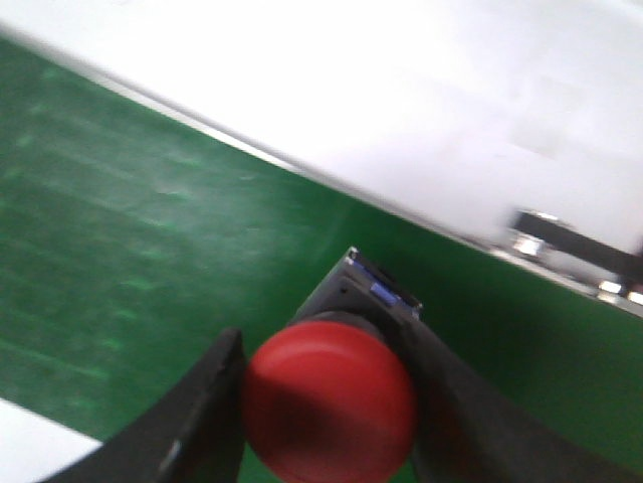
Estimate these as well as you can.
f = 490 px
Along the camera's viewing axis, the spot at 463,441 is 7.2 centimetres out.
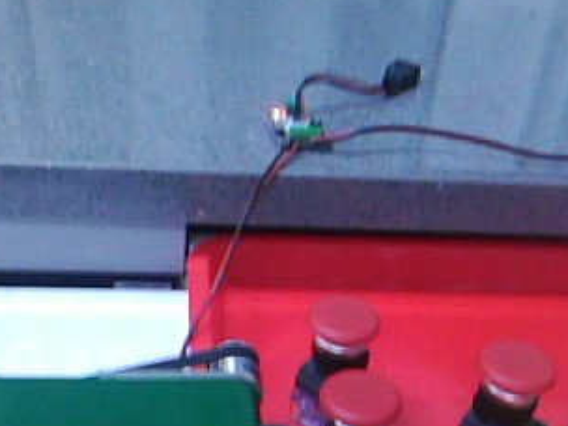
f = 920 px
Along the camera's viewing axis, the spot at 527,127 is 66.4 centimetres out.
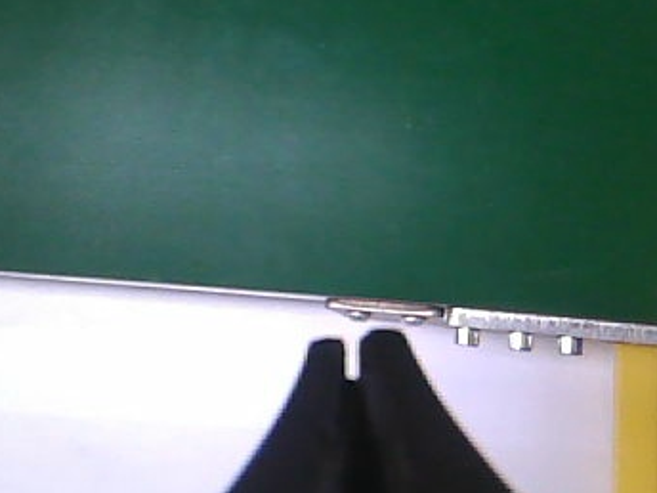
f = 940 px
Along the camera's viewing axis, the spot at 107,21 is 27.8 centimetres out.
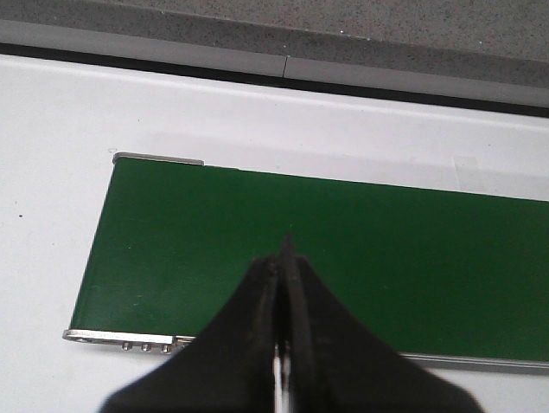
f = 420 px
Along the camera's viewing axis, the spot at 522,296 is 36.7 centimetres out.
